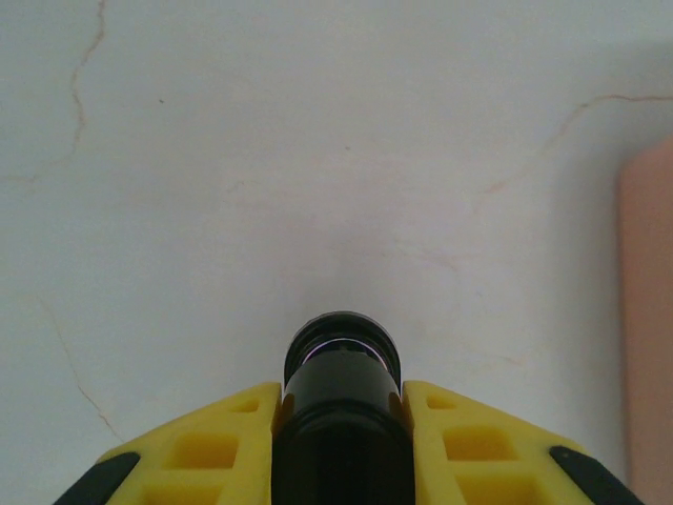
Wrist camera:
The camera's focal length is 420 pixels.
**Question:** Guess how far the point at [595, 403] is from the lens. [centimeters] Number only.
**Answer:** 17.4

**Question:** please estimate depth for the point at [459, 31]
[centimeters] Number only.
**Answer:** 17.3

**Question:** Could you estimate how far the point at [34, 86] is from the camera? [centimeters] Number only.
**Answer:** 18.6

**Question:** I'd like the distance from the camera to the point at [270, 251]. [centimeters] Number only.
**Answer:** 18.2

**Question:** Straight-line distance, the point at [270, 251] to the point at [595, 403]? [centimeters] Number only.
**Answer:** 15.4

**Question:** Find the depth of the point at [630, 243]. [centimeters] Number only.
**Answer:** 16.7

